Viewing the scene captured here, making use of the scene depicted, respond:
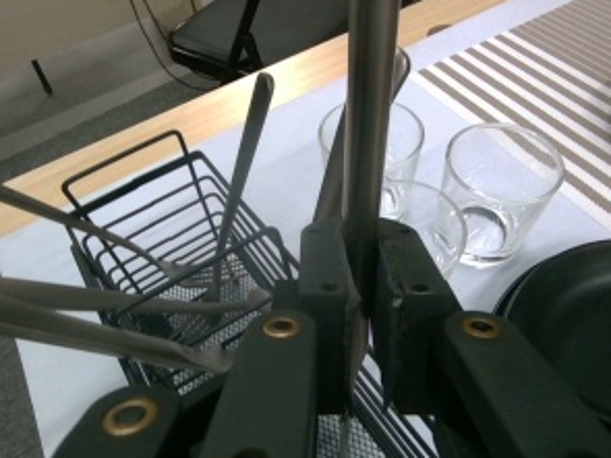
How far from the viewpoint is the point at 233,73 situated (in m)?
0.932

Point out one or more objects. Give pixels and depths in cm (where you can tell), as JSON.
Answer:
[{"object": "silver utensil", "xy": [371, 115], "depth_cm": 8.0}, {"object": "wire basket", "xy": [175, 202]}]

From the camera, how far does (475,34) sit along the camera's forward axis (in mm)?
520

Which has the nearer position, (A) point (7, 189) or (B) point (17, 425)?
(A) point (7, 189)

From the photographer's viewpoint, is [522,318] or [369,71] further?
[522,318]

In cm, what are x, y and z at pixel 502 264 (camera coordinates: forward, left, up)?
(33.8, -15.0, -2.7)

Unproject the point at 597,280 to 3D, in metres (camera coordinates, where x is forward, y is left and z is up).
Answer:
(0.297, -0.197, -0.035)

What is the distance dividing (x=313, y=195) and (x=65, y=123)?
1.462 metres

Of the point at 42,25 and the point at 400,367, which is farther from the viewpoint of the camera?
the point at 42,25

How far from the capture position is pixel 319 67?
540mm

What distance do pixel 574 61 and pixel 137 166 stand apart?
47.7 cm

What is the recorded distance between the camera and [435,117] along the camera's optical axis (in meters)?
0.441

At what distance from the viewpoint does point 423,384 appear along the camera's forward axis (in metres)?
0.079

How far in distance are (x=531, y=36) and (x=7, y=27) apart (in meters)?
1.404

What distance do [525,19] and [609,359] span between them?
0.428 m

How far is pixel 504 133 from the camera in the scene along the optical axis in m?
0.311

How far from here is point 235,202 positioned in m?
0.226

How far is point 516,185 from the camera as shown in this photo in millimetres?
317
